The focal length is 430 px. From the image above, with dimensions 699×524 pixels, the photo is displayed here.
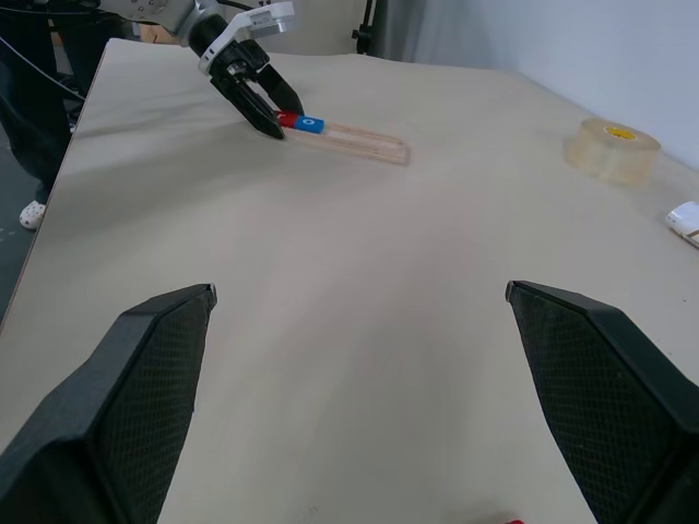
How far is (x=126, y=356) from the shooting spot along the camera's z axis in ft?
0.21

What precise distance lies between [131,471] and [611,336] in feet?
0.25

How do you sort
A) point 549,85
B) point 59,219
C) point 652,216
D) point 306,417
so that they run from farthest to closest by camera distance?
point 549,85, point 652,216, point 59,219, point 306,417

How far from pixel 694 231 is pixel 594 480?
45.6 cm

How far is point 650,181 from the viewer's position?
1.672 ft

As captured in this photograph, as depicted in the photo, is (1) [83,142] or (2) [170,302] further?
(1) [83,142]

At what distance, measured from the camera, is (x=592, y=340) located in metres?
0.07

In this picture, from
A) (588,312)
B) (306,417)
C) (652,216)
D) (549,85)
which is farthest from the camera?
(549,85)

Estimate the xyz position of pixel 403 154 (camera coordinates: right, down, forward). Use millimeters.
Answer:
(68, -122, 487)

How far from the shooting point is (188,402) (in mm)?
85

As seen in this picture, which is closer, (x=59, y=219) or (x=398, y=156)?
(x=59, y=219)

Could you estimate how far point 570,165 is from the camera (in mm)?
523

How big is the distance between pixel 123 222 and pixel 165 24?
0.24 m

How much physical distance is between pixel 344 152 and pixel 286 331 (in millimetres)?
270

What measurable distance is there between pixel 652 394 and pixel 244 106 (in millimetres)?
468

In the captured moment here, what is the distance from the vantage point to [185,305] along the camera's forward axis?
8.3cm

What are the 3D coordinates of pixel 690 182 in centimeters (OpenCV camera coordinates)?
(42.4, -9.7, 51.9)

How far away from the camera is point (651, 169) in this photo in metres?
0.54

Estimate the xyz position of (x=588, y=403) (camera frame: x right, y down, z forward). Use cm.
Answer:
(4.1, 2.4, 7.2)

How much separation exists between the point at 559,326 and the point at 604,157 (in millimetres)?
538

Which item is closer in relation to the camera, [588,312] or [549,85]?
[588,312]

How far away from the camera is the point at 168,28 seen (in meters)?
0.44

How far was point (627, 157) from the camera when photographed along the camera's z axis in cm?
51.1
